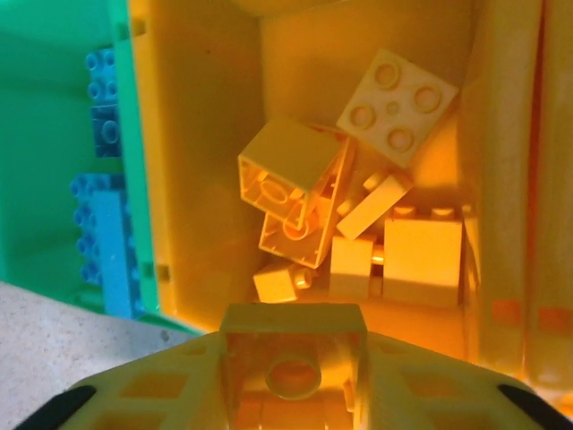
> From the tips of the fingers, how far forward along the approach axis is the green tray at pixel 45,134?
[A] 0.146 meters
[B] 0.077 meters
A
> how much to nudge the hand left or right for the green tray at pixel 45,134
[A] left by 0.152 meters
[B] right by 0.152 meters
A
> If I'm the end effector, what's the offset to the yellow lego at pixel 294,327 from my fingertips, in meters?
Right by 0.000 meters, up by 0.013 meters and back by 0.006 meters.
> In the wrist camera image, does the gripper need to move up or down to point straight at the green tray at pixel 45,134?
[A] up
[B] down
A
